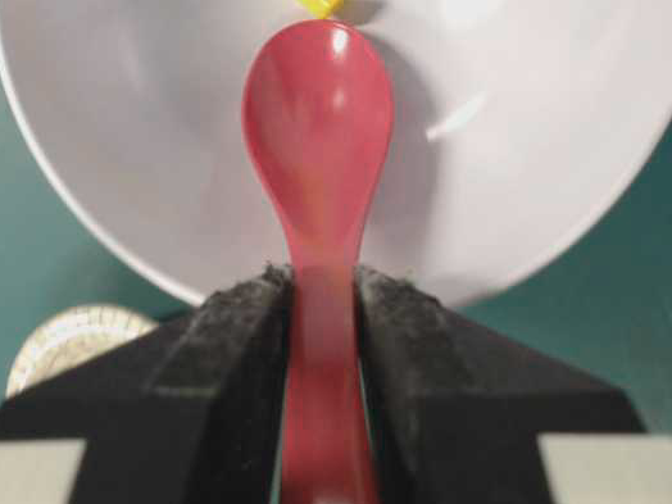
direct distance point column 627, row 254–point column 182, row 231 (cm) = 12.4
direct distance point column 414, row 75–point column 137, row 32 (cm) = 7.3
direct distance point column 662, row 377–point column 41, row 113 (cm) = 17.8
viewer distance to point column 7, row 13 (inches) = 7.2
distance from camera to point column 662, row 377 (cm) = 23.5
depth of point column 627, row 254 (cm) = 23.4
